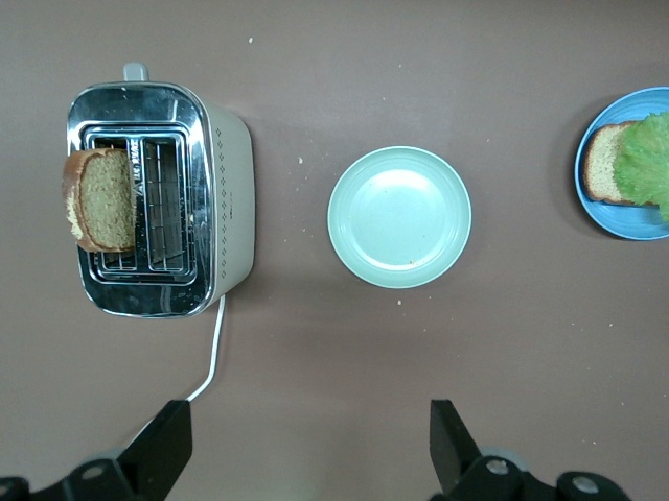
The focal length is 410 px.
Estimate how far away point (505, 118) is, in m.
0.559
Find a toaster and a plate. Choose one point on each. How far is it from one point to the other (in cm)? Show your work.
Toaster: pixel (189, 150), depth ≈ 41.0 cm
Plate: pixel (400, 208), depth ≈ 57.9 cm
Offset in the image plane ≈ 24.4 cm
Depth offset = 57.9 - 41.0 = 16.9 cm
Straight-line distance = sqrt(offset in the image plane^2 + depth offset^2) = sqrt(24.4^2 + 16.9^2) = 29.7 cm
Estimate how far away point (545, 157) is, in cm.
56.4
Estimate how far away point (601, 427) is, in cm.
62.2
